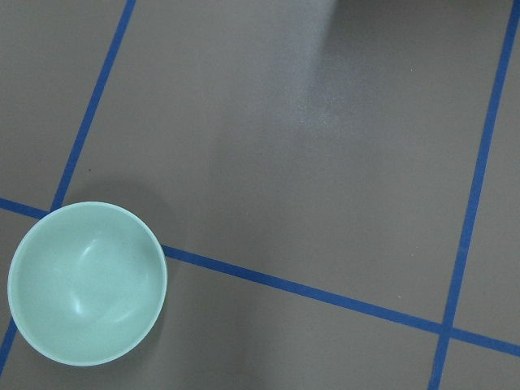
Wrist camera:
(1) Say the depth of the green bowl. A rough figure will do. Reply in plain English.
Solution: In this image, the depth of the green bowl is roughly 36 cm.
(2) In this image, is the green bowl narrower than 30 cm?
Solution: Yes
